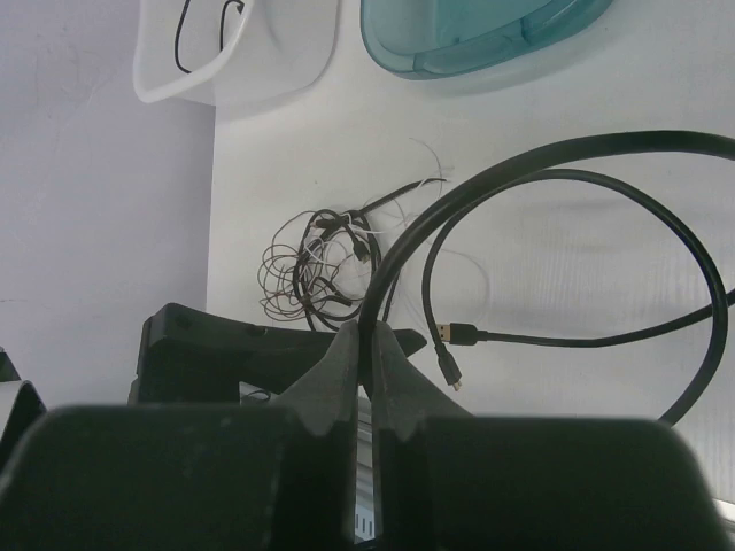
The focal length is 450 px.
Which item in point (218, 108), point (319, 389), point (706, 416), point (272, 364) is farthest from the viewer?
point (218, 108)

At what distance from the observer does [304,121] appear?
645 millimetres

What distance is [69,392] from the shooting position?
70.9 centimetres

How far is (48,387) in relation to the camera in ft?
2.256

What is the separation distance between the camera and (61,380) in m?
0.701

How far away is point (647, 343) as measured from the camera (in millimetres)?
344

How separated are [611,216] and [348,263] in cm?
30.5

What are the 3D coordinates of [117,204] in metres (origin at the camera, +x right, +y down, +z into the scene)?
(-0.434, -0.120, 0.762)

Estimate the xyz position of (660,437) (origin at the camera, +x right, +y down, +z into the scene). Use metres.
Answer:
(0.021, 0.012, 0.032)

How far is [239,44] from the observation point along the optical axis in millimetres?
501

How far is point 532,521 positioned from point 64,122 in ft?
2.871

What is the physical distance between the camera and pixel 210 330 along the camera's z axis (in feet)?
0.648

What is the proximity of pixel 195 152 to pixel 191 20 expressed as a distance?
0.743 ft

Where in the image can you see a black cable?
(620,138)

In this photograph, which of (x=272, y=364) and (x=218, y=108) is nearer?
(x=272, y=364)

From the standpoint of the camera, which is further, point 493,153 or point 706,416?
point 493,153

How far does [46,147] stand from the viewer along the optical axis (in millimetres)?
683

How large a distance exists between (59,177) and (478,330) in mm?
682
